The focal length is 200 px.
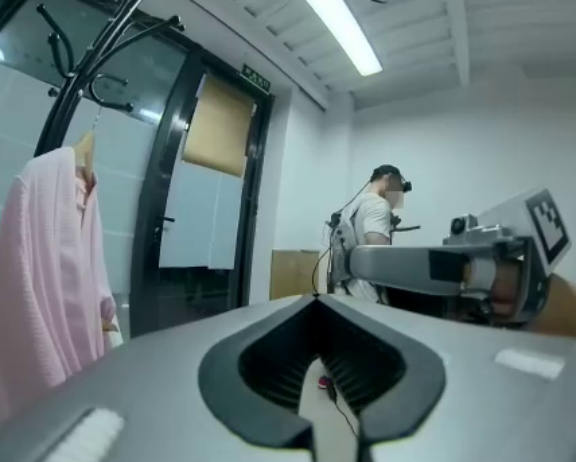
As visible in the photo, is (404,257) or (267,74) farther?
(267,74)

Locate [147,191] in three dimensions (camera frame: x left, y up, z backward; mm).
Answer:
(982, 237, -1281)

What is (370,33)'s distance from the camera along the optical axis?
116.4 cm

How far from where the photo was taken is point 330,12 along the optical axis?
30.76 inches

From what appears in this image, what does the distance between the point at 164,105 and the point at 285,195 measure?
127.7cm

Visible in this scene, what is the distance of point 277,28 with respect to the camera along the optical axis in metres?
1.302

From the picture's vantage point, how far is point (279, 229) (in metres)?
1.832

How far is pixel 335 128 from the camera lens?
6.840 feet

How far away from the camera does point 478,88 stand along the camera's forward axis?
3.771 ft

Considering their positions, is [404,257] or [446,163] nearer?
[404,257]

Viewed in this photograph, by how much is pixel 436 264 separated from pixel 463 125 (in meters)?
2.176

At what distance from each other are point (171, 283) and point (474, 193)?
2.563 meters

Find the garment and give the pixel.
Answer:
(41, 275)

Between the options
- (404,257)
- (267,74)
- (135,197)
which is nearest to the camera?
(404,257)

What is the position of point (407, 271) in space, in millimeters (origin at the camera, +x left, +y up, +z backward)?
(-72, -27, -112)

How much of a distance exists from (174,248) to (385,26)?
2502mm

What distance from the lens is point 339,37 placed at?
956mm

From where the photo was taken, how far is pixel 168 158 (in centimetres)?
135.4
